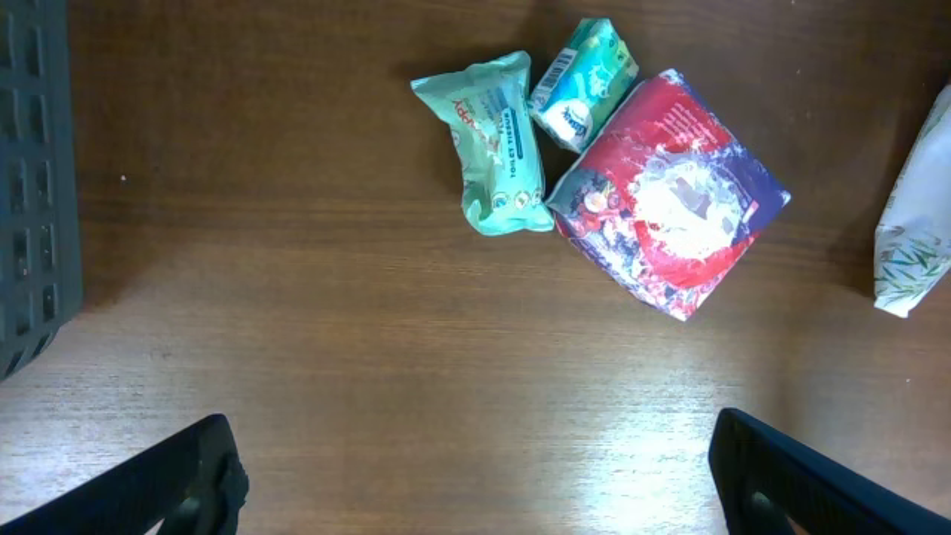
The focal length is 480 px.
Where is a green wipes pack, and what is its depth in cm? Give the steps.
Location: (473, 97)
Opposite edges: (470, 68), (494, 235)
Span in pixels = √((494 - 470)² + (235 - 68)²) = 169 px
Real span ≈ 11.2 cm
Distance = focal length · real span / span in pixels = 480 · 11.2 / 169 = 31.8 cm
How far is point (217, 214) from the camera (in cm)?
34.1
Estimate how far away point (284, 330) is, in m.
0.36
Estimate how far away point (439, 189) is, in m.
0.36
